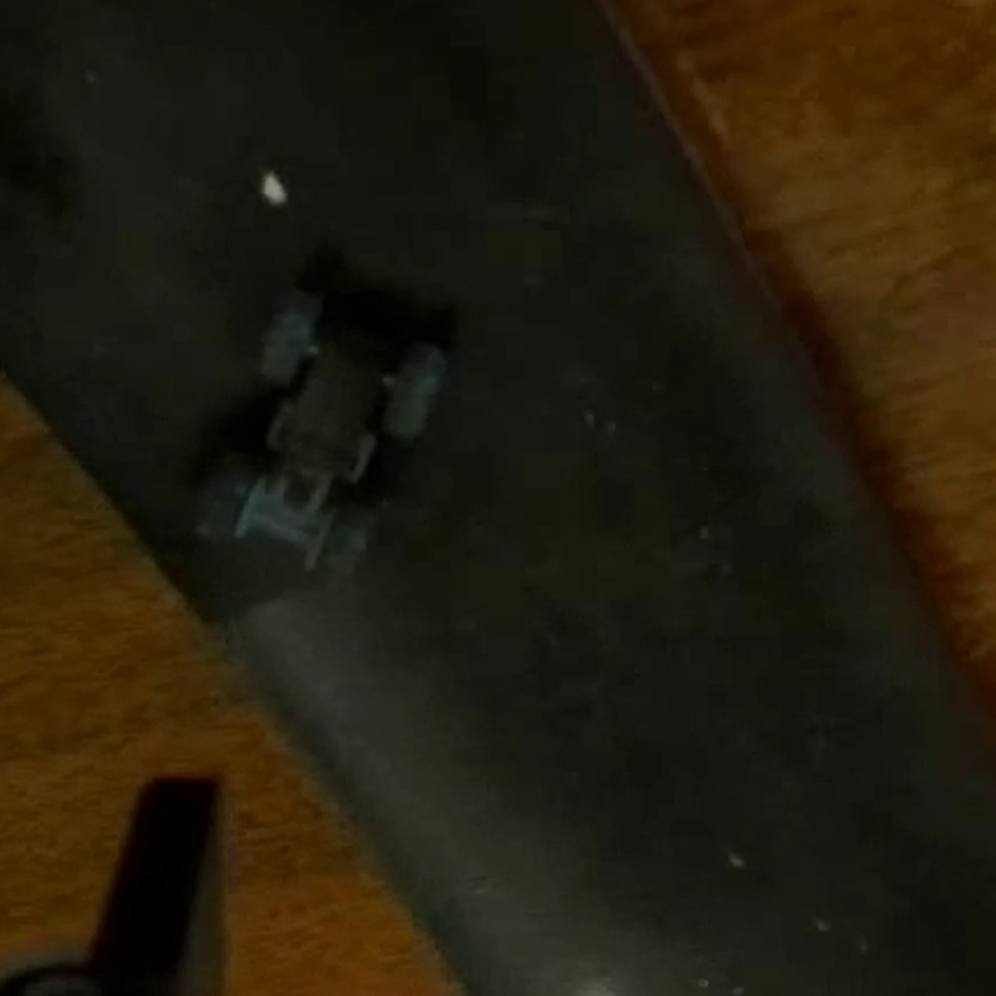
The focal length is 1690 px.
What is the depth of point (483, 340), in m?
0.242
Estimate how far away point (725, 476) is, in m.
0.243
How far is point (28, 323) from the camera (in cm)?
24.6
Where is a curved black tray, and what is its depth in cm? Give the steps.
Pixel: (665, 699)
Opposite edges: (213, 634), (735, 228)
Apparent size = sqrt((735 - 213)**2 + (634 - 228)**2) = 661 px
Real size ~ 10.1 cm
Distance from the camera = focal length * real size / apparent size = 1690 * 10.1 / 661 = 25.8 cm
